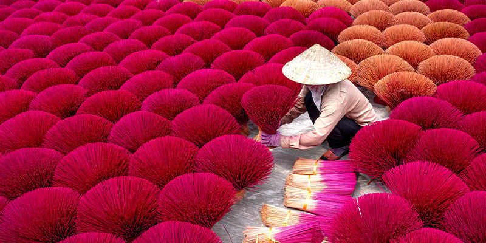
* **viewer distance to the dark trousers (centimeters):** 381
* **straight-line distance the flat bundle of incense sticks @ (324, 183) to the jacket sleeve @ (319, 127) (centimeters):** 33
* **the woven bamboo hat @ (316, 67) depth estimate (centimeters):** 357
* **the flat bundle of incense sticks @ (324, 183) depth value (centimeters):** 355
